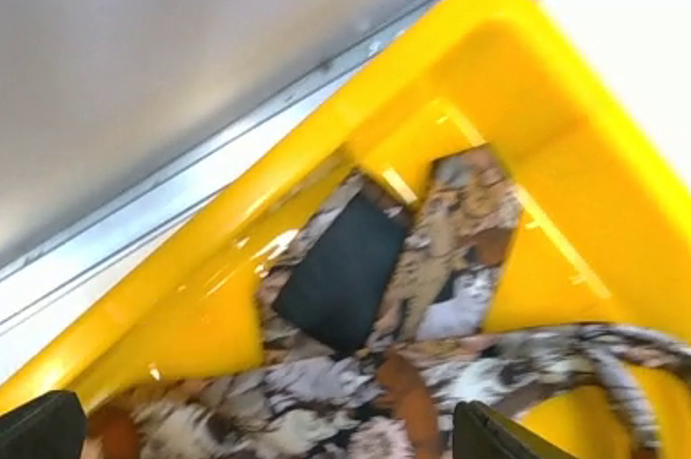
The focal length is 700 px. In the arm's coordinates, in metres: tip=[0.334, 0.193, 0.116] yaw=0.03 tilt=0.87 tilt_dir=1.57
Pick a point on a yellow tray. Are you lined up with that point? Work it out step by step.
Yellow tray: at (615, 246)
Going straight down, the gripper lands at: (266, 384)
Gap right in the image ≈ 0.116 m
Gap up in the image ≈ 0.047 m
Image right, in the arm's axes = (cos(yaw), sin(yaw)) = (cos(0.03), sin(0.03)) = (1.000, 0.030)
Image up, in the arm's axes = (-sin(yaw), cos(yaw)) = (-0.030, 1.000)
Move = gap right × image right + gap up × image up = 0.116 × (1.000, 0.030) + 0.047 × (-0.030, 1.000) = (0.115, 0.050) m
New position = tip + move = (0.334, 0.193) + (0.115, 0.050) = (0.449, 0.243) m
Length of the move = √(0.115² + 0.050²) = 0.125 m
Lined up (within 0.02 m)? 0.125 ≥ 0.02, so no
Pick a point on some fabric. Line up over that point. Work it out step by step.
Fabric: at (329, 440)
Going straight down, the gripper lands at: (266, 384)
Gap right in the image ≈ 0.020 m
Gap up in the image ≈ -0.017 m
Image right, in the arm's axes = (cos(yaw), sin(yaw)) = (cos(0.03), sin(0.03)) = (1.000, 0.030)
Image up, in the arm's axes = (-sin(yaw), cos(yaw)) = (-0.030, 1.000)
Move = gap right × image right + gap up × image up = 0.020 × (1.000, 0.030) + (-0.017) × (-0.030, 1.000) = (0.021, -0.016) m
New position = tip + move = (0.334, 0.193) + (0.021, -0.016) = (0.355, 0.177) m
Length of the move = √(0.021² + (-0.016)²) = 0.026 m
Lined up before the move (within 0.02 m)? 0.026 ≥ 0.02, so no
